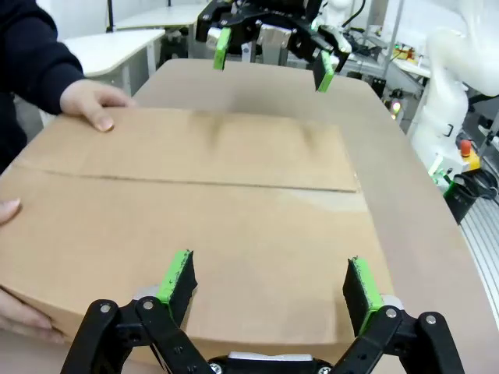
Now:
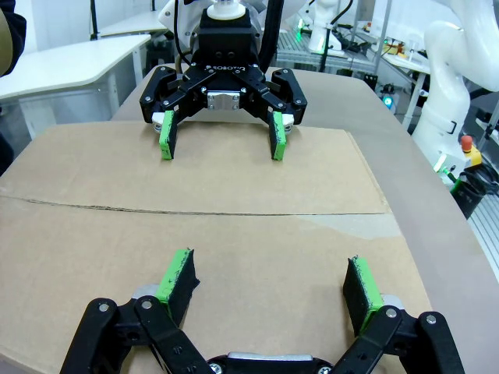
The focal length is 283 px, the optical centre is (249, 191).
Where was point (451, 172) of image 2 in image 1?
[447, 174]
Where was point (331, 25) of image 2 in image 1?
[342, 28]
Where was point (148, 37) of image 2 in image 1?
[163, 31]
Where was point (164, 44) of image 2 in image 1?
[178, 40]
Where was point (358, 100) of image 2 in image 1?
[358, 100]
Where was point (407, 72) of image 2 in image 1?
[416, 77]
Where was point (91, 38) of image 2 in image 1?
[107, 31]
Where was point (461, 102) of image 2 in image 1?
[459, 106]
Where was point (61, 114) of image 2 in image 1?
hidden
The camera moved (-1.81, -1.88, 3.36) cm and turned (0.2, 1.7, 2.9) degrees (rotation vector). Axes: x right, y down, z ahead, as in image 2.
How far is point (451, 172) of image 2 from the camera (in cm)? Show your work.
Same point in image 1: (447, 174)
Lens distortion: too large to triangulate
Depth by eye ≈ 59.8 cm
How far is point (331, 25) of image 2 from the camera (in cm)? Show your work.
Same point in image 1: (342, 28)
Lens distortion: too large to triangulate
Depth by eye ≈ 138.3 cm
